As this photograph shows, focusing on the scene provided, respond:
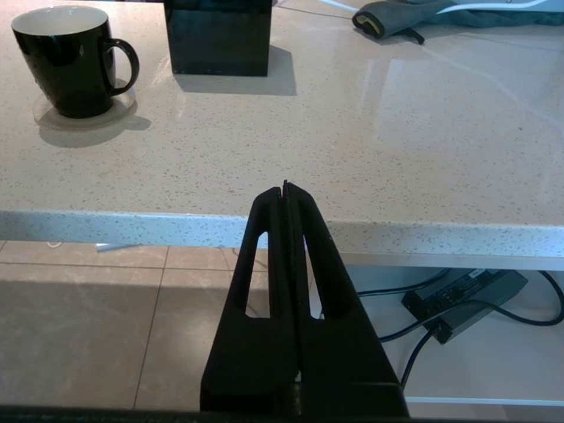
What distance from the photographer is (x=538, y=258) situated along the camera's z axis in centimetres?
36.3

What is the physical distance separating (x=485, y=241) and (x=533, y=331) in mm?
485

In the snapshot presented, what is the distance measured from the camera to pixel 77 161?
13.47 inches

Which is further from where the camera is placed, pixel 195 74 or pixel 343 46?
pixel 343 46

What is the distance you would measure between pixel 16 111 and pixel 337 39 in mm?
470

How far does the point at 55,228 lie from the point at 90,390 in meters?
0.897

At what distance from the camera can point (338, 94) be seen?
0.478 metres

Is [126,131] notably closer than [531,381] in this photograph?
Yes

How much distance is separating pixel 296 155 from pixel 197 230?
5.09 inches

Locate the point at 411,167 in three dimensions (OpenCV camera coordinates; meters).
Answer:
(0.126, -0.043, 0.380)

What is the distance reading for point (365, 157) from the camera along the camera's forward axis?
385 millimetres

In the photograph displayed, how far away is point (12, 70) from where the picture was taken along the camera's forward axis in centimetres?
46.5

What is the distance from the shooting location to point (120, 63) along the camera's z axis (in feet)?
1.530

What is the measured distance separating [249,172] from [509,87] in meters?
0.399

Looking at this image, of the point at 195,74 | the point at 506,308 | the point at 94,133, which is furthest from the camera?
the point at 506,308

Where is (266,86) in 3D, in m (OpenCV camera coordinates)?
(-0.020, -0.158, 0.480)

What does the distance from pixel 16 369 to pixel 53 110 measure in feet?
3.133

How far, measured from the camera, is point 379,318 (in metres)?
0.694

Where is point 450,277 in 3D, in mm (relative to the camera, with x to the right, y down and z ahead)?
(306, 121, 712)

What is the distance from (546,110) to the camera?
48.9 centimetres

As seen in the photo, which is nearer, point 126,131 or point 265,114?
point 126,131

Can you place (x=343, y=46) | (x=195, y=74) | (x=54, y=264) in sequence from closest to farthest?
(x=195, y=74)
(x=343, y=46)
(x=54, y=264)

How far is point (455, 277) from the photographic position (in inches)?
28.15
